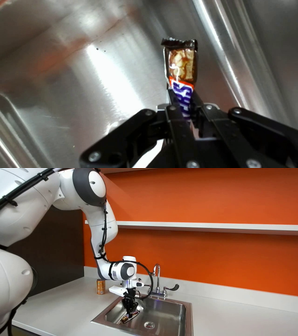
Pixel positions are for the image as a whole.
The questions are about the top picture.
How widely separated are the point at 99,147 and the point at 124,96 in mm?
155

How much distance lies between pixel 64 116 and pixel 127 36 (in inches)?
6.30

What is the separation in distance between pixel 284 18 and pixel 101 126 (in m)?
0.256

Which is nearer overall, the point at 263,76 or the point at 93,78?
the point at 263,76

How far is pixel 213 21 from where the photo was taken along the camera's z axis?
186 mm

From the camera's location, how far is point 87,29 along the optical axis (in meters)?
0.221

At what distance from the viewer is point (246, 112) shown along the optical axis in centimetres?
11.4

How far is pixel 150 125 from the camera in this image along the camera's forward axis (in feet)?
0.374

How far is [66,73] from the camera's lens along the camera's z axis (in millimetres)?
244

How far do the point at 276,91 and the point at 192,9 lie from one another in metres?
0.124

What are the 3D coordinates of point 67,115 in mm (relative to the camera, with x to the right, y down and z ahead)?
(-129, 51, 263)

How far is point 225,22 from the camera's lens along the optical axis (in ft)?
0.583

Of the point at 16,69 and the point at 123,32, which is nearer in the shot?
the point at 123,32

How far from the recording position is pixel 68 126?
26.9 centimetres

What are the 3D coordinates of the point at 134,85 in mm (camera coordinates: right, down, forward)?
(-22, 5, 234)

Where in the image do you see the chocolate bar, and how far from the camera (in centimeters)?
(183, 65), 14.5 centimeters

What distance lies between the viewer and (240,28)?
6.69 inches
